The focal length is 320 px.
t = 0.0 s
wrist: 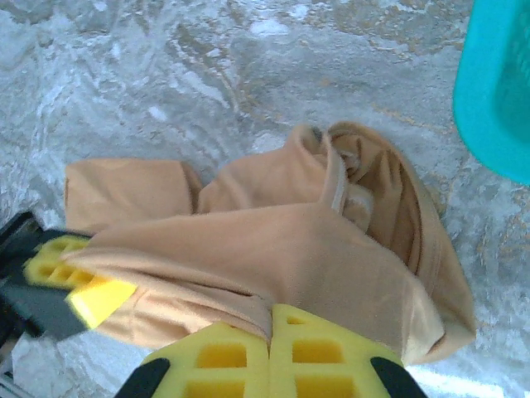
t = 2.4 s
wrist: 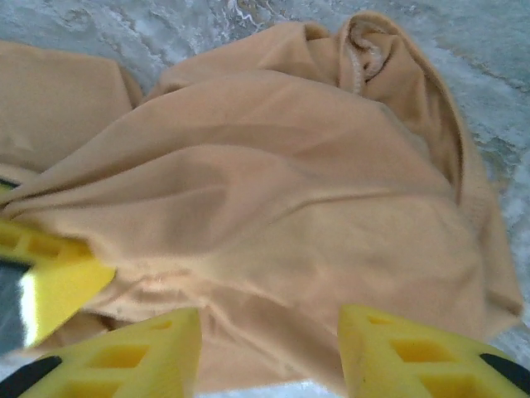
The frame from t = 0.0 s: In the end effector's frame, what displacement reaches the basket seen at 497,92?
right by 0.085 metres, up by 0.057 metres, forward by 0.056 metres

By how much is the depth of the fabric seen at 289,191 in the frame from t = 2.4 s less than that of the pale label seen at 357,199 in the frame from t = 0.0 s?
0.106 metres

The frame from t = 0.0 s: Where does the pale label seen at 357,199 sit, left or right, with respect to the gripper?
right

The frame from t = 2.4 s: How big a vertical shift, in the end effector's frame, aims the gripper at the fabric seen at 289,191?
up by 0.025 metres

